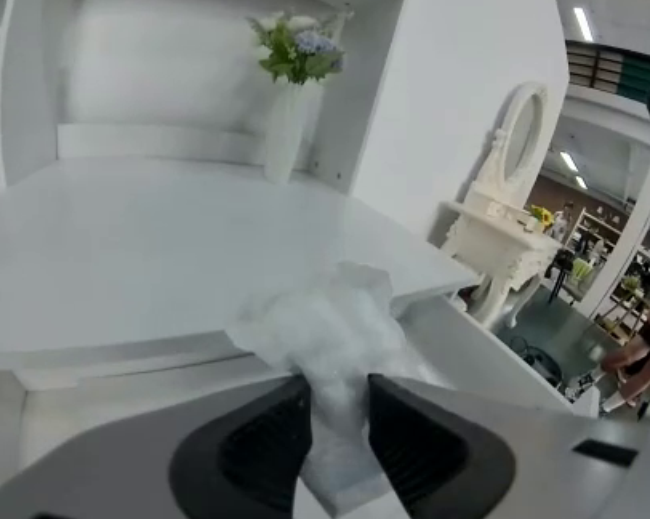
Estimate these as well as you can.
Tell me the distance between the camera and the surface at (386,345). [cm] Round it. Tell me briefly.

Roughly 11 centimeters.

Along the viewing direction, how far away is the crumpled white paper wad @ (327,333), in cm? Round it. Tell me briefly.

10 centimeters.

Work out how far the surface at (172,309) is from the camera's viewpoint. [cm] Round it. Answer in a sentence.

It's about 14 centimeters away.

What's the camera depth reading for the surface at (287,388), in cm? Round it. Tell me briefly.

Maybe 8 centimeters.

